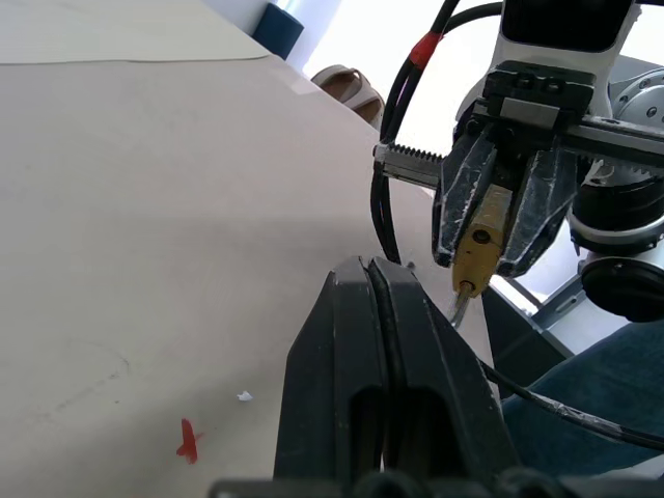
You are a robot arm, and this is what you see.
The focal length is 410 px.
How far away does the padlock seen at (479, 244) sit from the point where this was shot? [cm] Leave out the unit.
11.0
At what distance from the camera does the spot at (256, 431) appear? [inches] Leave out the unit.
6.3
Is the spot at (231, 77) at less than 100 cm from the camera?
Yes.
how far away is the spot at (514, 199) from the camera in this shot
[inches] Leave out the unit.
5.0
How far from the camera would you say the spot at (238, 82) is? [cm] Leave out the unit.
44.9
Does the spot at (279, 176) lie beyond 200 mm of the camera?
Yes.
